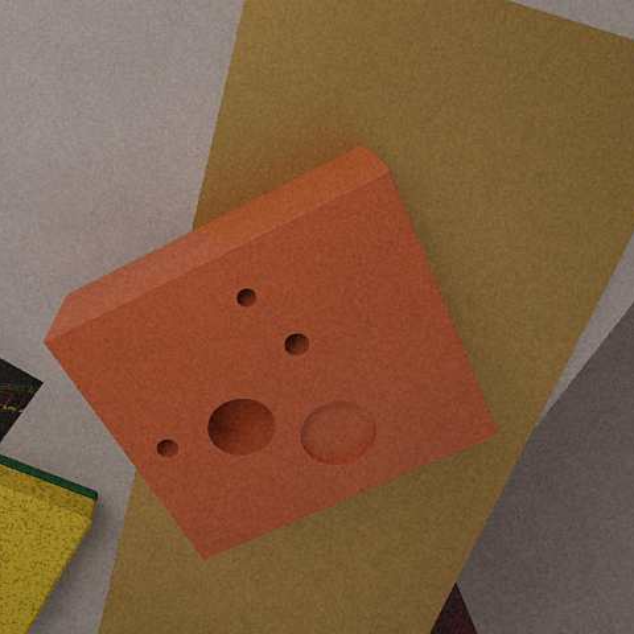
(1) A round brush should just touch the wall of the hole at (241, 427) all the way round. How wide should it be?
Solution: 3.0 cm.
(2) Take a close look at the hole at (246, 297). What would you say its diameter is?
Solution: 0.8 cm.
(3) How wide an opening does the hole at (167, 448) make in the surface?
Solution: 0.9 cm.
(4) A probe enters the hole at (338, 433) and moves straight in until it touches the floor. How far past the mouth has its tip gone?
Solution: 0.4 cm.
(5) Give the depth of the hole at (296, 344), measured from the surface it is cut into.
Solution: 1.8 cm.
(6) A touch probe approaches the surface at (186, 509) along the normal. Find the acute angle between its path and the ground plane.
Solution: 90 degrees.
